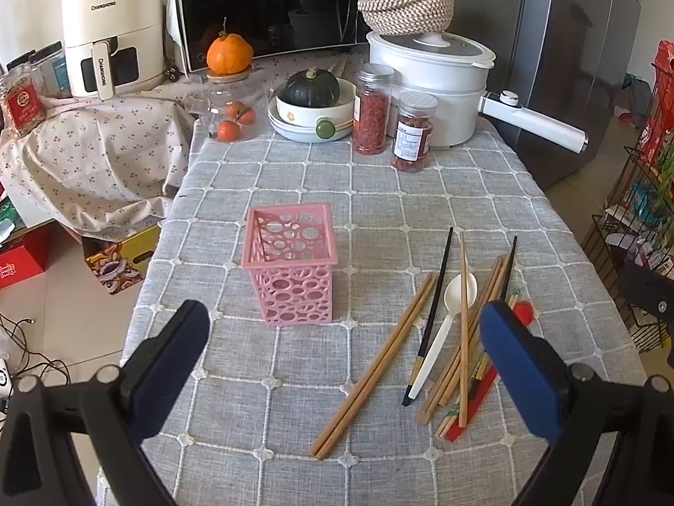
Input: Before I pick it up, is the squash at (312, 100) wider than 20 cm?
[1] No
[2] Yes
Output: [1]
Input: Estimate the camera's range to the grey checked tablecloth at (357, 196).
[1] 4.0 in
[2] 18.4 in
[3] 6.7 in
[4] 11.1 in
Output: [2]
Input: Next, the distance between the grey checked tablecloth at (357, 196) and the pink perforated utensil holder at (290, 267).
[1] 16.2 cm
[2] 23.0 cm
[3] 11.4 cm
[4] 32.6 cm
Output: [2]
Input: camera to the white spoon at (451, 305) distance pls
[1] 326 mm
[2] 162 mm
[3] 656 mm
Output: [1]
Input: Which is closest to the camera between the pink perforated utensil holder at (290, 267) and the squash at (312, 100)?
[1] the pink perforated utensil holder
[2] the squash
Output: [1]
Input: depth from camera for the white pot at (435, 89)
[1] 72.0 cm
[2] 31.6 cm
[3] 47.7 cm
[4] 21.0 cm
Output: [3]
